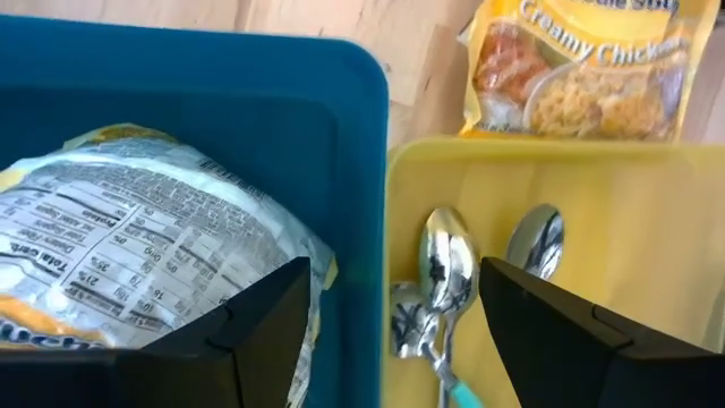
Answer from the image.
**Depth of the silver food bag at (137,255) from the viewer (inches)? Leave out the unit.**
4.1

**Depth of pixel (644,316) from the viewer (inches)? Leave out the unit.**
10.5

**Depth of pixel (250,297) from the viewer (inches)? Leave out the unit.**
3.0

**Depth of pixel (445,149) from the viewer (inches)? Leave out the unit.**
8.2

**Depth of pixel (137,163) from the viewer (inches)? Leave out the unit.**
5.0

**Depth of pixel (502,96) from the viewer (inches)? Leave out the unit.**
7.2

